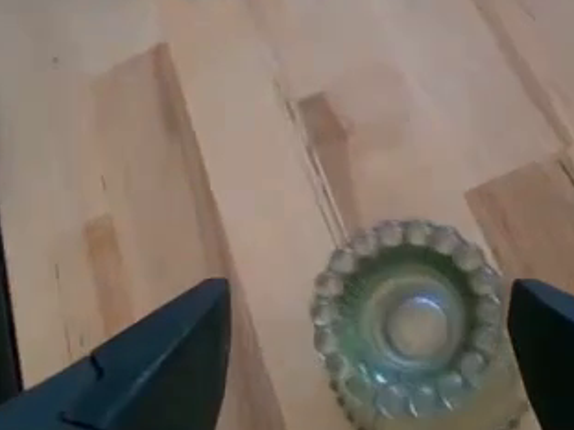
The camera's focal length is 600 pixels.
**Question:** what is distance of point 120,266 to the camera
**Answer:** The image puts point 120,266 at a depth of 24.0 cm.

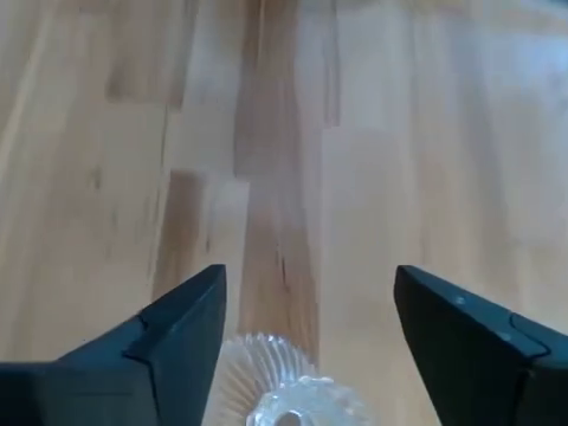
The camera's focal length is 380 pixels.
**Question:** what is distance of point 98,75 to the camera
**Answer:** The image puts point 98,75 at a depth of 21.0 cm.

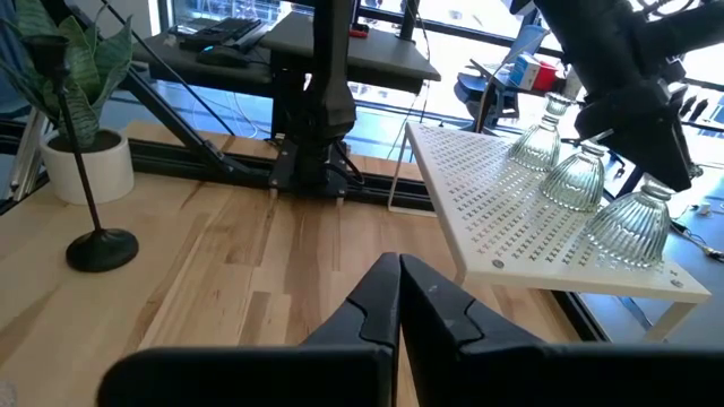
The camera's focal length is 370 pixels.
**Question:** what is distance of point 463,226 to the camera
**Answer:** The image puts point 463,226 at a depth of 32.9 cm.

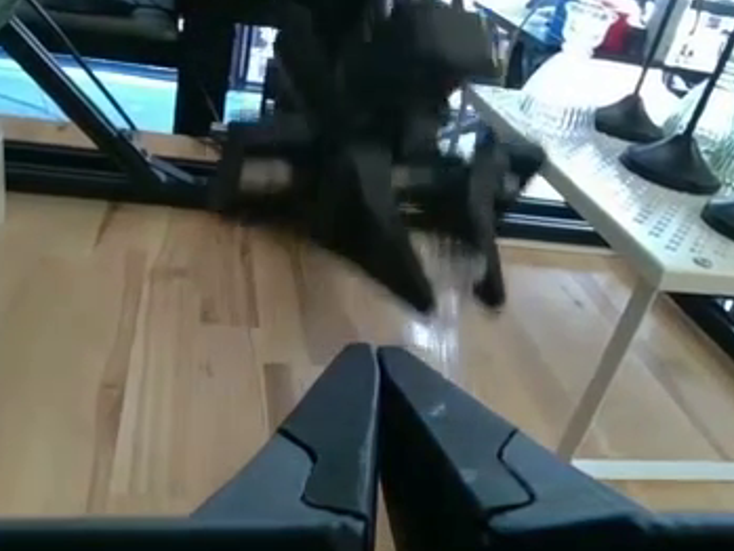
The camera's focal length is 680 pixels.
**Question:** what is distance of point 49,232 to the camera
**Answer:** The image puts point 49,232 at a depth of 54.2 cm.

